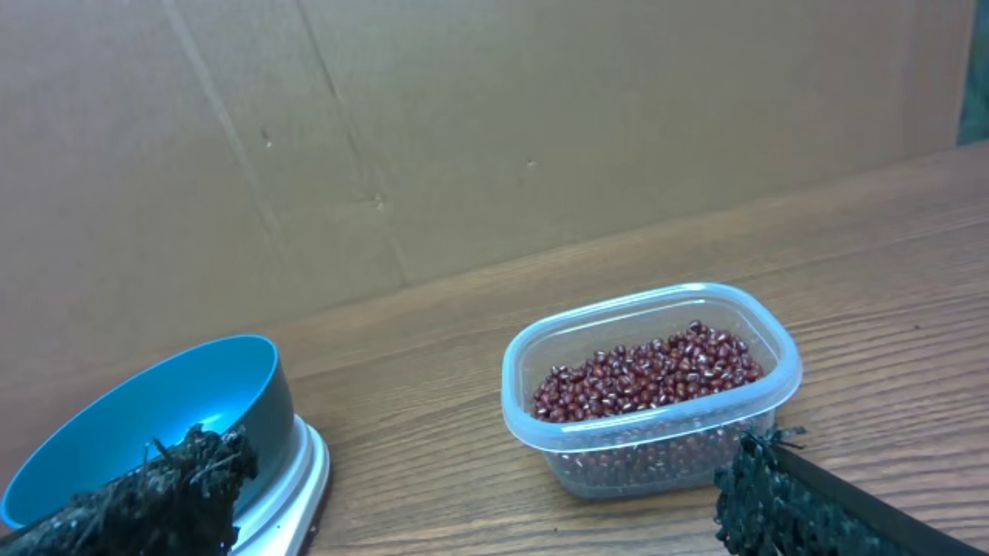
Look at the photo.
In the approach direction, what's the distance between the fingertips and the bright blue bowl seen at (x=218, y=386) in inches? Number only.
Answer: 10.2
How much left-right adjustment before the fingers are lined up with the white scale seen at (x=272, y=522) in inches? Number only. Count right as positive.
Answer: -5.5
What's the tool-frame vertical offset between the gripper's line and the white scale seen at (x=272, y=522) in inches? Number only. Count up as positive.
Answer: -8.0
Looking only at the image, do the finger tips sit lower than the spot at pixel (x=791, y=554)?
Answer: no
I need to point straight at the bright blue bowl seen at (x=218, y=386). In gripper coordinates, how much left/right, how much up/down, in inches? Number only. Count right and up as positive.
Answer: [-8.8, -7.1]
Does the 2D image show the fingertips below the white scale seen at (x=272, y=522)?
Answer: no
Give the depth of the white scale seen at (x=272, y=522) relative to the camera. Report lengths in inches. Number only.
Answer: 12.5
